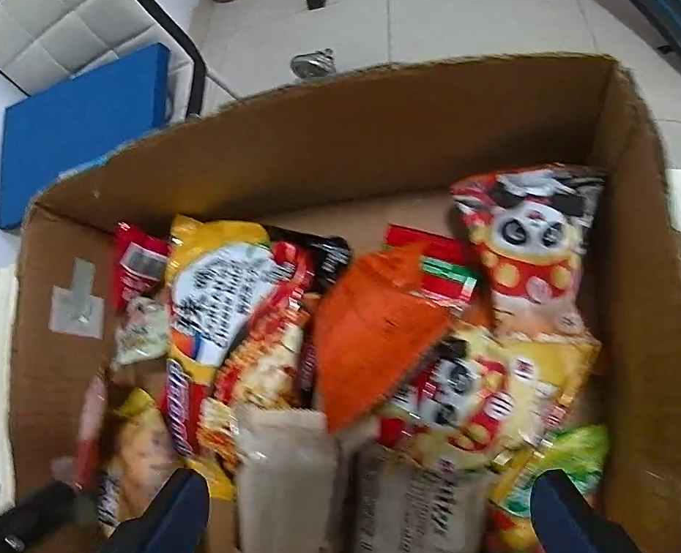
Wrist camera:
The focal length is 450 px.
Work out how far point (360, 281) is from the camera's viewpoint. Answer in a sentence.
Answer: That's 20.4 cm.
Work out how far point (333, 515) is from the camera's viewpoint. Answer in a sentence.
Answer: That's 20.9 cm.
Work out how far point (363, 418) is from the camera's viewpoint. Answer in a sentence.
Answer: That's 21.6 cm.
Work out how far point (634, 259) is from the camera's viewpoint. Answer in a sentence.
Answer: That's 15.9 cm.
Work out how far point (360, 460) is from the camera's viewpoint. Answer in a sentence.
Answer: That's 22.2 cm.
